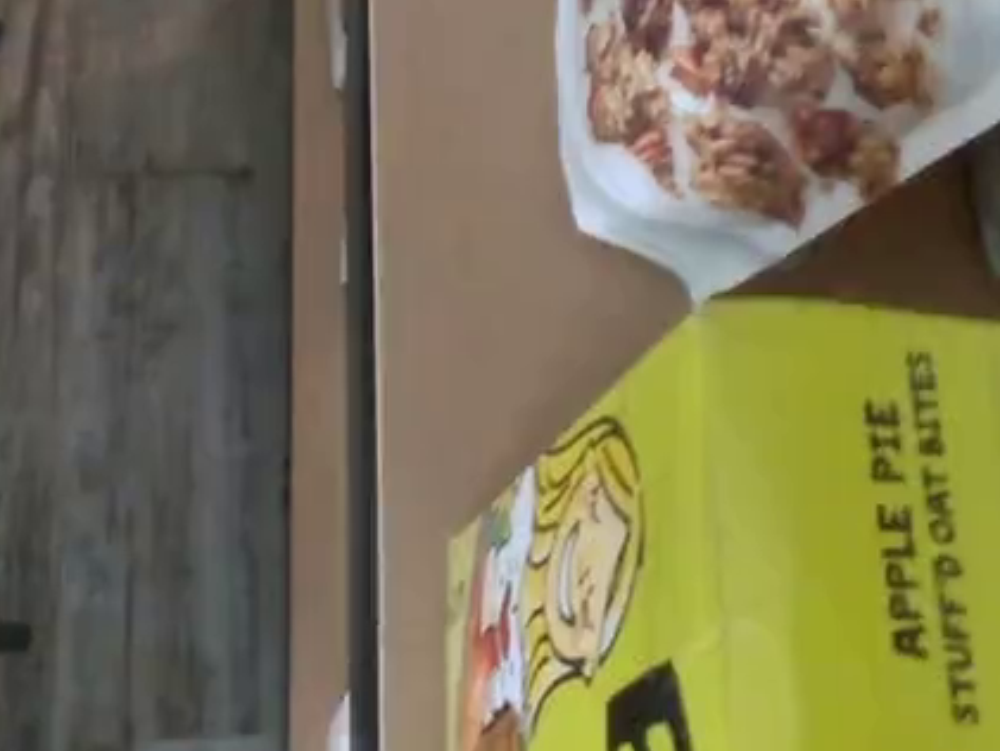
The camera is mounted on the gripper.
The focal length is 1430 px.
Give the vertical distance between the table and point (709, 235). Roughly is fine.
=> 28 millimetres
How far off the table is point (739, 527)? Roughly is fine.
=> 153 millimetres
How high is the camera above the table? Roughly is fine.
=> 302 millimetres
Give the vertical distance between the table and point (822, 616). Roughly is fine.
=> 153 millimetres
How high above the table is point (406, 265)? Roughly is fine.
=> 0 millimetres
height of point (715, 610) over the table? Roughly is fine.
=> 152 millimetres
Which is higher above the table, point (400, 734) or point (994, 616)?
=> Point (994, 616)
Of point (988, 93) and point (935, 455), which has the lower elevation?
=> Point (988, 93)
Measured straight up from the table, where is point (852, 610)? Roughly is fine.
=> 154 millimetres
